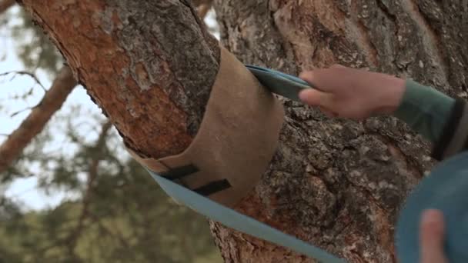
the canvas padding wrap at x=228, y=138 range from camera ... 132.0cm
